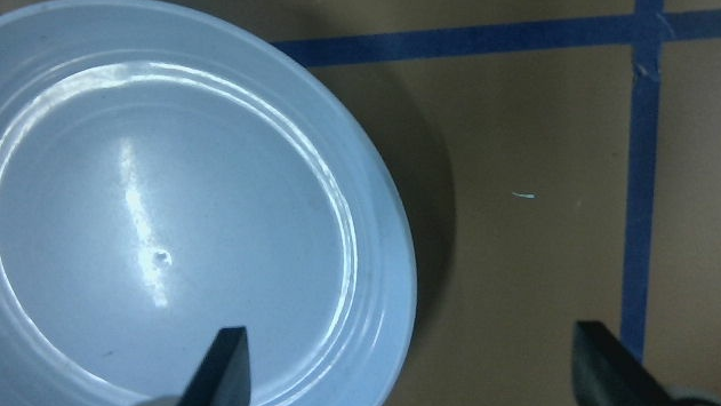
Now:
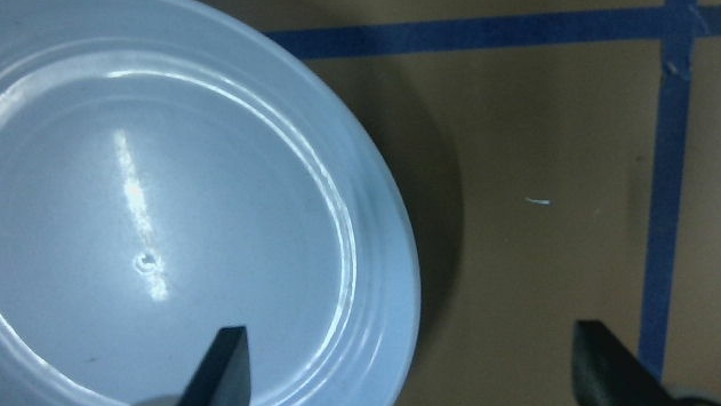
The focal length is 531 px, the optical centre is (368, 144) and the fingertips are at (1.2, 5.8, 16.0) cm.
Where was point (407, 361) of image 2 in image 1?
[405, 347]
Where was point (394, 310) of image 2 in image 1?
[392, 299]
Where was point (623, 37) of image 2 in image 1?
[597, 42]
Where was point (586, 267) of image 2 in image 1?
[570, 257]
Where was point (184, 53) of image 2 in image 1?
[196, 62]
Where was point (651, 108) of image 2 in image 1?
[625, 107]
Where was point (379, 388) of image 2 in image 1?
[380, 372]
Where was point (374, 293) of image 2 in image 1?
[373, 283]
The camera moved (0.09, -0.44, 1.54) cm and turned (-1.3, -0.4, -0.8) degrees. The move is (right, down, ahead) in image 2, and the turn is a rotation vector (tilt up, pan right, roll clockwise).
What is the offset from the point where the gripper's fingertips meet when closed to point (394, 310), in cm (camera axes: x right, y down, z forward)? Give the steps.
Match in image 1: (392, 299)
Lens distortion: small
With the camera's turn undone = (392, 299) rotated by (1.3, 0.4, 0.8) degrees = (393, 286)
Parallax in y = 286 − 310 = -24 px
Pixels from centre = 286 − 144 = 142 px
Depth = (focal length × move down − pixels from centre × move ahead) / parallax = (531 × (-0.44) − 142 × 1.54) / (-24) = (-233.64 − 218.68) / (-24) = -452.32 / (-24) = 18.8 cm
Right of the camera = (x − centre x) × depth / focal length = (394 − 368) × 18.8 / 531 = 0.9 cm
Down from the camera = (y − centre y) × depth / focal length = (310 − 144) × 18.8 / 531 = 5.9 cm
From the fingertips = (right, down, depth) − fingertips = (0.9, 5.9, 18.8) − (1.2, 5.8, 16.0) = (-0.3, 0.1, 2.8) cm
Between the fingers? no
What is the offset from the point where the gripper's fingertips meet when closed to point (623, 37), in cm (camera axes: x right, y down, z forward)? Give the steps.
Match in image 1: (597, 42)
Lens distortion: small
With the camera's turn undone = (597, 42) rotated by (1.3, 0.4, 0.8) degrees = (604, 32)
Parallax in x = 604 − 623 = -19 px
Pixels from centre = 604 − 368 = 236 px
Depth = (focal length × move right − pixels from centre × move ahead) / parallax = (531 × 0.09 − 236 × 1.54) / (-19) = (47.79 − 363.44) / (-19) = -315.65 / (-19) = 16.6 cm
Right of the camera = (x − centre x) × depth / focal length = (623 − 368) × 16.6 / 531 = 8.0 cm
Down from the camera = (y − centre y) × depth / focal length = (37 − 144) × 16.6 / 531 = -3.3 cm
From the fingertips = (right, down, depth) − fingertips = (8.0, -3.3, 16.6) − (1.2, 5.8, 16.0) = (6.8, -9.1, 0.6) cm
Between the fingers? no
